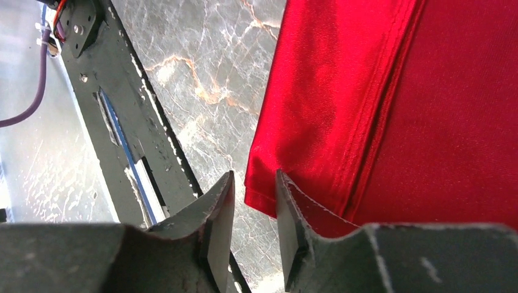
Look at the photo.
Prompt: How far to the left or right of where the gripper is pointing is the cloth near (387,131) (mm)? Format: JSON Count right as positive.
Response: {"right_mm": 64}

